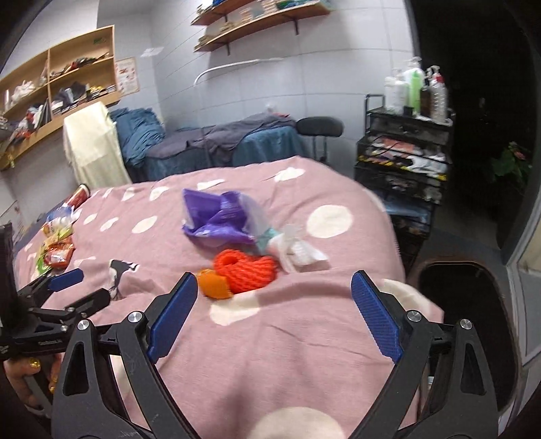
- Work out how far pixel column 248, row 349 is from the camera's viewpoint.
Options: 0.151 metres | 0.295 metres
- 0.151 metres
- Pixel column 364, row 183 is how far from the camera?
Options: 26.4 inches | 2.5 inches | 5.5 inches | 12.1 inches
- 26.4 inches
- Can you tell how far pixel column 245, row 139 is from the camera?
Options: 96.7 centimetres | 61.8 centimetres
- 96.7 centimetres
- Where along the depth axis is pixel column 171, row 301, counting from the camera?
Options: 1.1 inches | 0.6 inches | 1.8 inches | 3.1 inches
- 3.1 inches
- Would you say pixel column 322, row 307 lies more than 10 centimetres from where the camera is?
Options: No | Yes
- Yes
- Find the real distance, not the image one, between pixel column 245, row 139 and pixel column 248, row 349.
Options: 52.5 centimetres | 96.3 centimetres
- 96.3 centimetres
